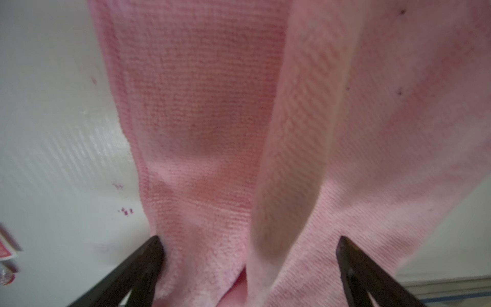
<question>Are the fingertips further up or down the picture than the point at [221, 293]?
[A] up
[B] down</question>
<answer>A</answer>
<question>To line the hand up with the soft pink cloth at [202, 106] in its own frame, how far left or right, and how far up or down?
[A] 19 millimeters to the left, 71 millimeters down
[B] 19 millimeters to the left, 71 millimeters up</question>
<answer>B</answer>
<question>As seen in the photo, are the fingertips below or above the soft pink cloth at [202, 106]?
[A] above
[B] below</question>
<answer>B</answer>
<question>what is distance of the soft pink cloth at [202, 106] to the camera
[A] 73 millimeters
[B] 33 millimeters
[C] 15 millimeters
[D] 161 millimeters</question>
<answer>A</answer>
